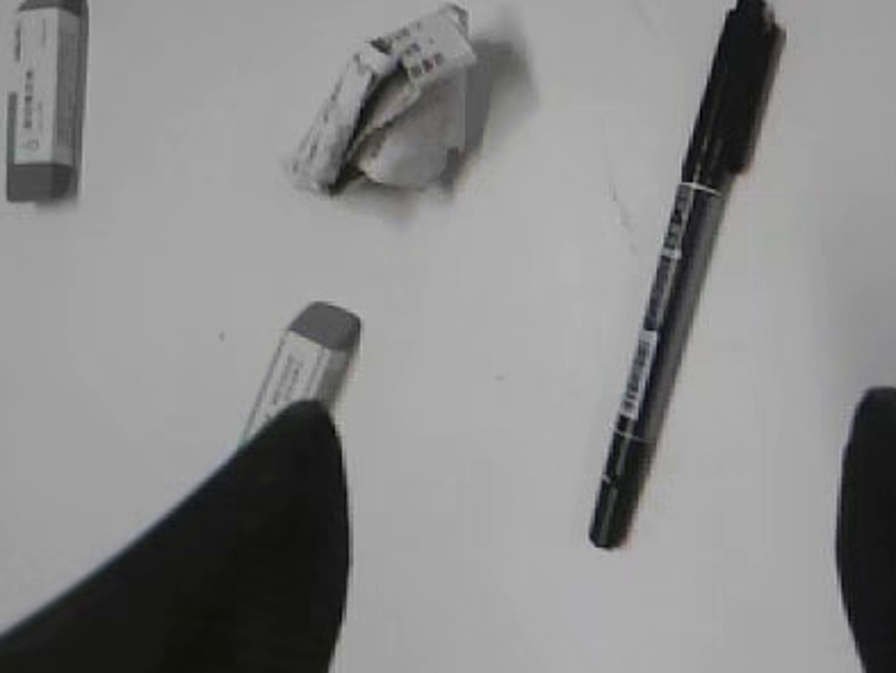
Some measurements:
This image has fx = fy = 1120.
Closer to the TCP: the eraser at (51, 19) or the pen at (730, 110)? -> The pen.
